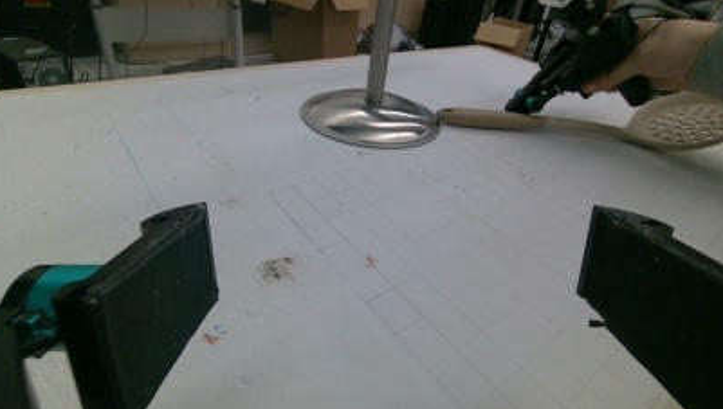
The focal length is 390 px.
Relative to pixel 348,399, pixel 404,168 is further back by 16.8 centimeters.
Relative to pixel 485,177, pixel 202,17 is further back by 136.3 centimeters.
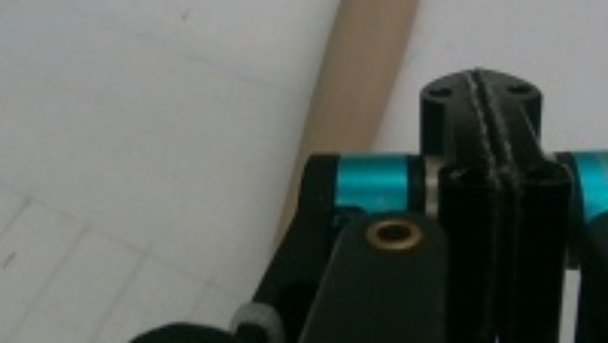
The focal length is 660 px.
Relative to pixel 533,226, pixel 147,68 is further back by 13.2 centimeters.
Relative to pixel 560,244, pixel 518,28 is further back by 12.1 centimeters.
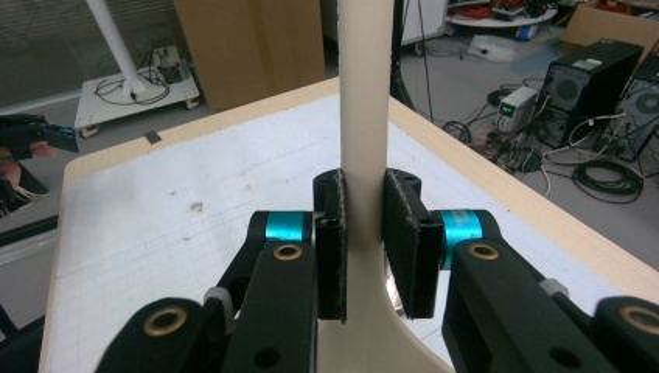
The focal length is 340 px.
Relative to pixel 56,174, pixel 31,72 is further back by 49.2 centimeters.
